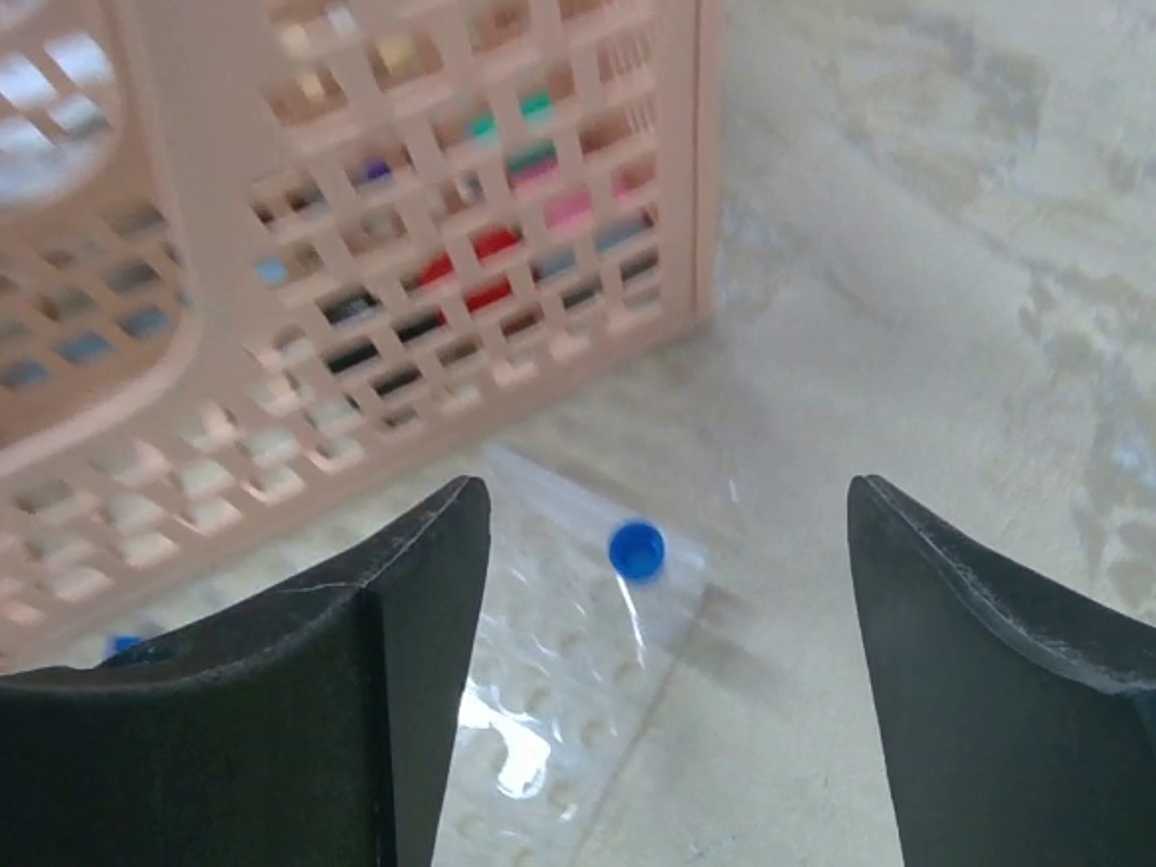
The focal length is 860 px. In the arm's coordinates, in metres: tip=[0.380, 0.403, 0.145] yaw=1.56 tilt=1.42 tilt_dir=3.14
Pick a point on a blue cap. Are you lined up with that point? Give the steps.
Blue cap: at (634, 541)
Where the gripper would land if lowered straight down: (681, 671)
Error right in the image ≈ -0.009 m
Error up in the image ≈ 0.008 m
Image right, in the arm's axes = (cos(yaw), sin(yaw)) = (cos(1.56), sin(1.56)) = (0.011, 1.000)
Image up, in the arm's axes = (-sin(yaw), cos(yaw)) = (-1.000, 0.011)
Move = error right × image right + error up × image up = -0.009 × (0.011, 1.000) + 0.008 × (-1.000, 0.011) = (-0.008, -0.009) m
Target = tip + move = (0.380, 0.403) + (-0.008, -0.009) = (0.372, 0.394) m
Length of the move = √((-0.008)² + (-0.009)²) = 0.012 m
Lined up (within 0.02 m)? 0.012 < 0.02, so yes
